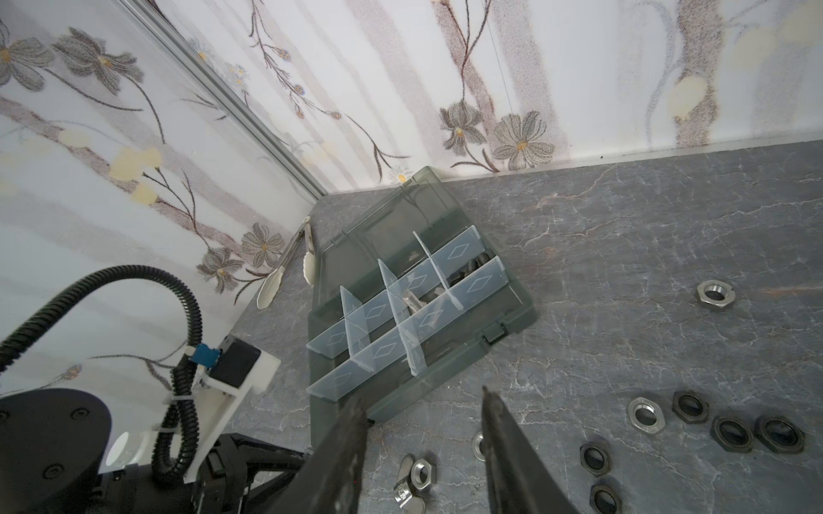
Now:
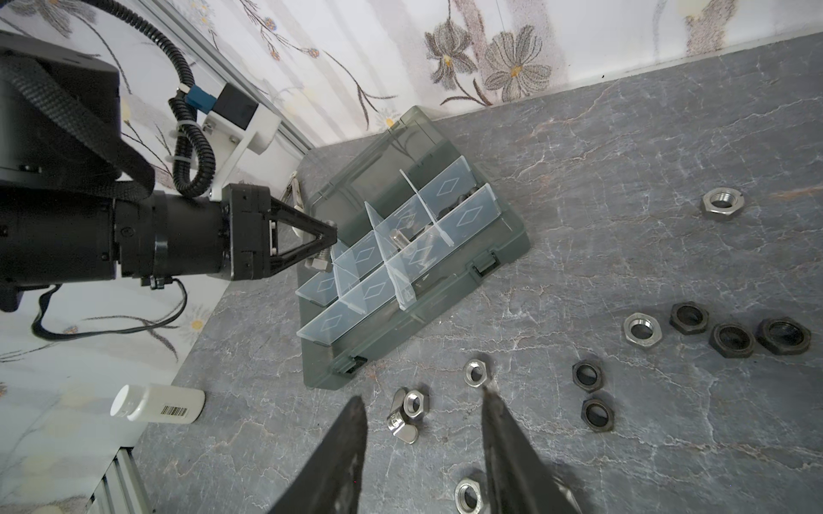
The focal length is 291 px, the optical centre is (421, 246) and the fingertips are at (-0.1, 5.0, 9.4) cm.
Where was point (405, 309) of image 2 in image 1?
[416, 374]
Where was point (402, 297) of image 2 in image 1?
[412, 360]
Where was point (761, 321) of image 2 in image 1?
[758, 417]
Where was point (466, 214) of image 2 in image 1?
[476, 282]
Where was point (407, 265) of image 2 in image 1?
[418, 326]
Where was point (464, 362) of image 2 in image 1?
[472, 433]
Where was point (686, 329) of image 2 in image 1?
[688, 418]
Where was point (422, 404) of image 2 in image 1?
[430, 476]
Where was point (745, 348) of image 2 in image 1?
[744, 443]
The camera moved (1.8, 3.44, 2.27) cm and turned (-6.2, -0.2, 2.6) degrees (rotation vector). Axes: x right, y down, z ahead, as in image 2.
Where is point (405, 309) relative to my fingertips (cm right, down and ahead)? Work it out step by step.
Same point in image 1: (416, 374)
Lens distortion: small, but non-square pixels can throw off triangulation
Estimated depth ~ 30.7 cm
Right of the camera ~ -1.7 cm
Down from the camera ~ 6.2 cm
Offset = (right, down, depth) - fingertips = (-1.7, 6.2, 30.7) - (-0.1, 5.0, 9.4) = (-1.6, 1.2, 21.3) cm
Would the fingertips close on that exact spot? no
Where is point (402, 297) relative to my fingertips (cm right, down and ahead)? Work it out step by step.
Same point in image 1: (412, 360)
Lens distortion: small, but non-square pixels can throw off triangulation
Estimated depth ~ 31.9 cm
Right of the camera ~ -2.1 cm
Down from the camera ~ 5.3 cm
Offset = (right, down, depth) - fingertips = (-2.1, 5.3, 31.9) - (-0.1, 5.0, 9.4) = (-2.0, 0.3, 22.5) cm
Would the fingertips close on that exact spot? no
